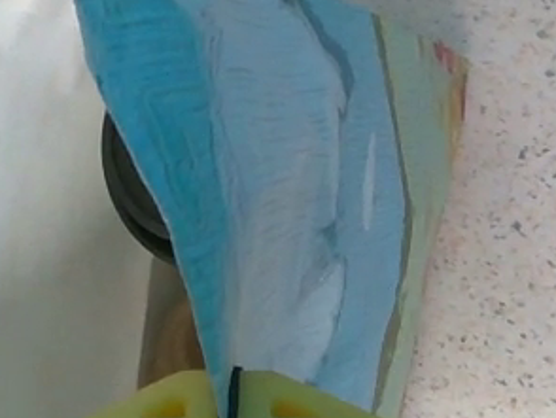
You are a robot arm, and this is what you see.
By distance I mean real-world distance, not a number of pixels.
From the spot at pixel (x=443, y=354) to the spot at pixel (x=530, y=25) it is 15.1 centimetres.
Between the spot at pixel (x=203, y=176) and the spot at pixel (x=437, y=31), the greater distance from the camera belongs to the spot at pixel (x=437, y=31).
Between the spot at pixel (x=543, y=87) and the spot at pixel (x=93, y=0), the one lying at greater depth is the spot at pixel (x=543, y=87).
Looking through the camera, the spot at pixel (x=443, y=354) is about 34.5 centimetres away.
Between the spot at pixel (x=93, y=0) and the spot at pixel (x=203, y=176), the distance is 2.5 centimetres.
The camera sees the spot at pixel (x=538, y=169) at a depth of 33.0 centimetres.
